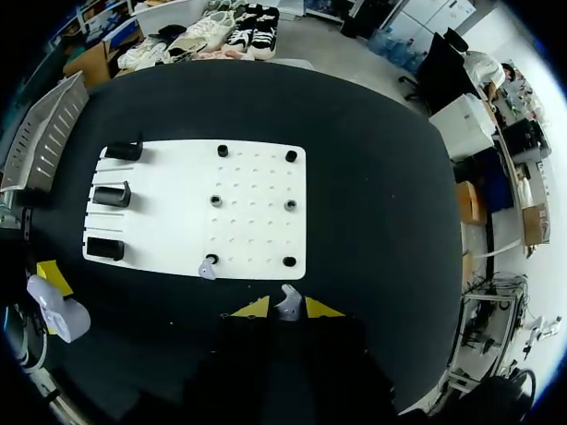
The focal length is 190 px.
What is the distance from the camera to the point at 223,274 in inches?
7.48

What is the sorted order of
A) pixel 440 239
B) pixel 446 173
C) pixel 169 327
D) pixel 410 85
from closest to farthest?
pixel 169 327
pixel 440 239
pixel 446 173
pixel 410 85

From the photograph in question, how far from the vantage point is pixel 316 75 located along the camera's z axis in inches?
11.45

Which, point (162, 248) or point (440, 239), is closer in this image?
point (162, 248)

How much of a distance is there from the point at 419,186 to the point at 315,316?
315 mm

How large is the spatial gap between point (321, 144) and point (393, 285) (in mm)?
226

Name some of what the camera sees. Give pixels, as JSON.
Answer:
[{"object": "small lavender earbud", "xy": [286, 304]}]

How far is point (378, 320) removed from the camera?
0.719ft

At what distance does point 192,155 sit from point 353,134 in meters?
0.230

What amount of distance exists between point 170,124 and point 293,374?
37.2 cm

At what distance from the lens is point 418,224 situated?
0.872 feet

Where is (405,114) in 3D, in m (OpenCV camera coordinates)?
(0.264, -0.221, 0.326)

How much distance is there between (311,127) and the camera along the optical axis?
0.257m

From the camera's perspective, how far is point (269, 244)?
20.5 cm

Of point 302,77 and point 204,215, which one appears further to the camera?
point 302,77

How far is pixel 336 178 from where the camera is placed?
0.811ft

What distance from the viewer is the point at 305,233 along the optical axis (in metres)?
0.216

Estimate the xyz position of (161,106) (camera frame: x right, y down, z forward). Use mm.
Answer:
(-186, -164, 222)
